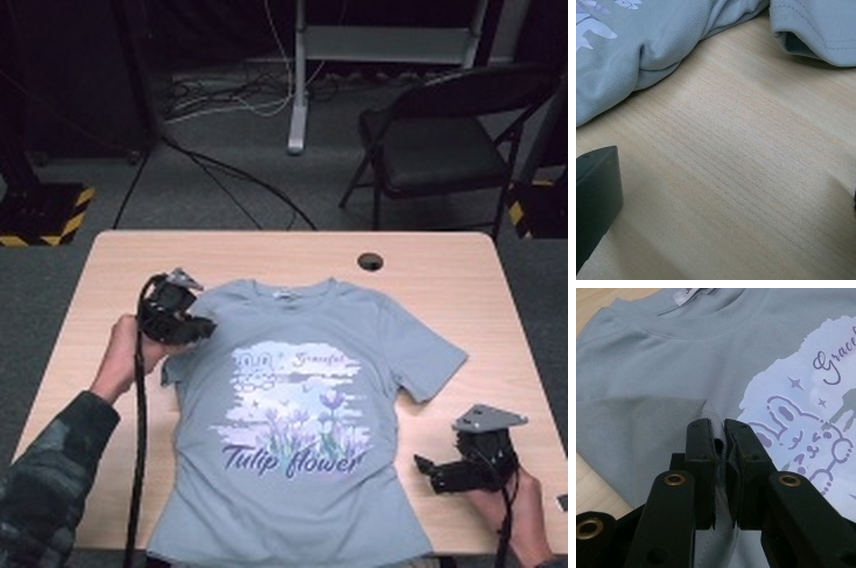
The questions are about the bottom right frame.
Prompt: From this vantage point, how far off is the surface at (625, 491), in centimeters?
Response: It's roughly 16.8 cm from the lens.

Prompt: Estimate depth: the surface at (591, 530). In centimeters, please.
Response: I'd estimate 6.0 cm.

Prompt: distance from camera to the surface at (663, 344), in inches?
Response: Close to 8.5 in.

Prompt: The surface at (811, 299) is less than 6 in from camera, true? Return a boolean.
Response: False

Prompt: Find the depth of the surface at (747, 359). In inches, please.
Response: About 8.6 in from the camera.

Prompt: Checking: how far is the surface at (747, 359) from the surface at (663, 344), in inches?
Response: It's about 2.9 in.

